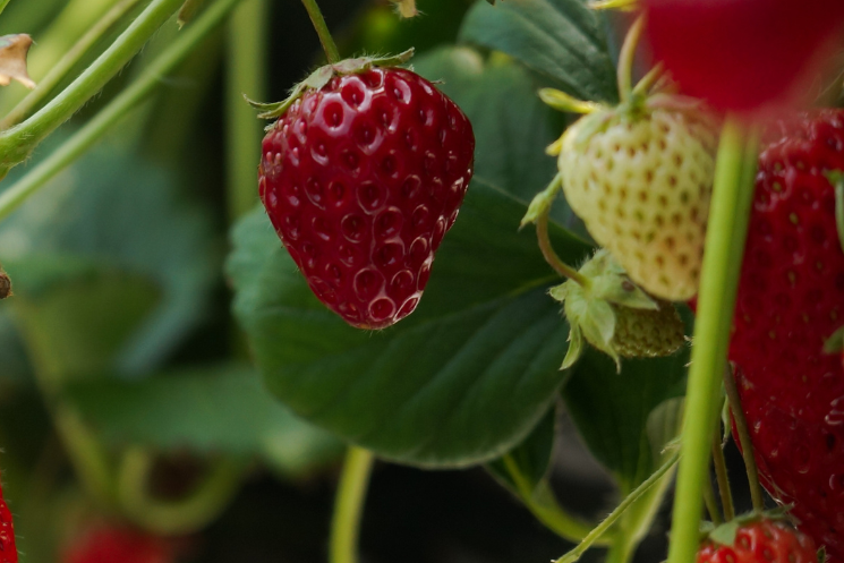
Query: Is the green leaf seen at [425, 356] further away from the camera than the green unripe strawberry seen at [644, 187]? (Y/N)
Result: Y.
Query: Is the ripe red strawberry seen at [366, 186] further away from the camera than the spot at [569, 62]? (Y/N)
Result: N.
Query: Is the spot at [612, 446] further away from the camera than the spot at [691, 17]? (Y/N)
Result: Y.
Query: What's the camera's distance to the spot at [350, 272]?
Result: 303 millimeters.
Query: If you measured straight from the ripe red strawberry seen at [366, 186] to the green unripe strawberry seen at [644, 187] with a ruler, what would you get?
Result: 41 millimeters.
